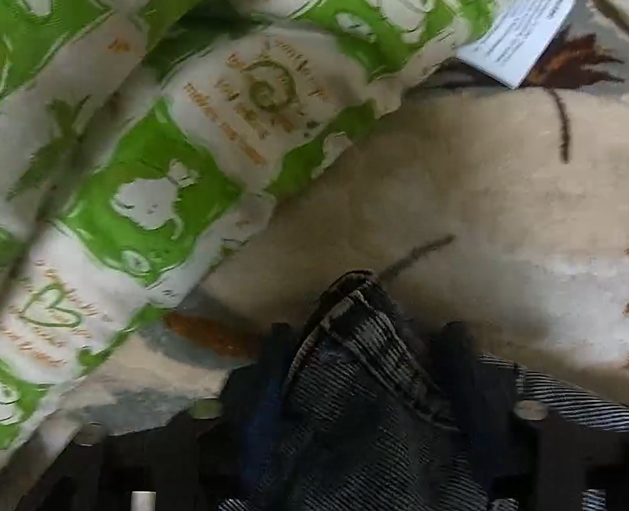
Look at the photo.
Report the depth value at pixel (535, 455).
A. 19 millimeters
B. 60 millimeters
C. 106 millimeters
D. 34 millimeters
B

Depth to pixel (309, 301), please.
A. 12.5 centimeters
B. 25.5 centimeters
A

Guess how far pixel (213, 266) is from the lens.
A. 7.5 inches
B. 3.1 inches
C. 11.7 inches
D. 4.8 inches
D

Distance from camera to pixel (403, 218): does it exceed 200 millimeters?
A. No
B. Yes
A

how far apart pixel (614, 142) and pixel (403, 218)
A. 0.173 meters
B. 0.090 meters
B

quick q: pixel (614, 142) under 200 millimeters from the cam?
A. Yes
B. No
A

